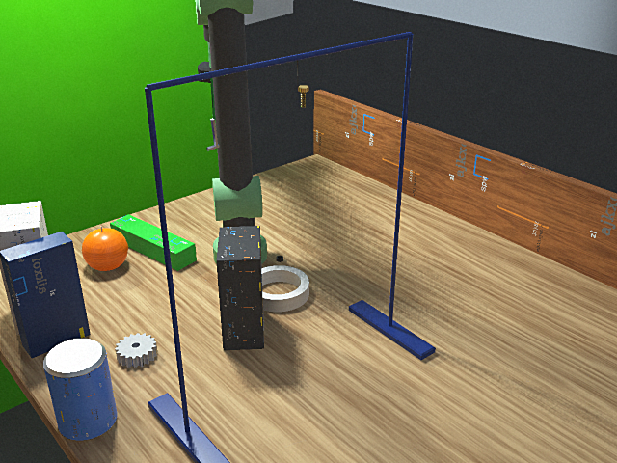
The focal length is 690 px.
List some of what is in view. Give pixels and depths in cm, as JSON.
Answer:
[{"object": "box", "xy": [45, 292], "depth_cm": 97.9}, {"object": "can", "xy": [81, 389], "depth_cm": 82.2}]

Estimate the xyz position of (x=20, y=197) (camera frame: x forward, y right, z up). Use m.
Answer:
(1.591, -0.667, 0.079)

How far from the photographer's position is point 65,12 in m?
1.501

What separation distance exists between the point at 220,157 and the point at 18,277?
374 millimetres

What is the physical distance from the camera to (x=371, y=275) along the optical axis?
120.4cm

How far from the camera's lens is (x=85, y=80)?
1.588m

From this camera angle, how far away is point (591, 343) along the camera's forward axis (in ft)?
3.397

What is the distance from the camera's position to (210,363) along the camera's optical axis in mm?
997

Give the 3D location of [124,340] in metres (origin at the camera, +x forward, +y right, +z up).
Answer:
(1.013, -0.271, -0.162)

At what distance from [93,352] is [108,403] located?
71mm

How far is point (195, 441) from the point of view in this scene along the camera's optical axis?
84.8cm

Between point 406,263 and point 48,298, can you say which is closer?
point 48,298

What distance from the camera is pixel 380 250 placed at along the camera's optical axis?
4.202 feet

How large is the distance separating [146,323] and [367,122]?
697 millimetres

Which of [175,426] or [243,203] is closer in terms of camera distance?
[175,426]

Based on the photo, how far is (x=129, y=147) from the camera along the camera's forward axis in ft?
5.662

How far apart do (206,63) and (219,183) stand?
379mm
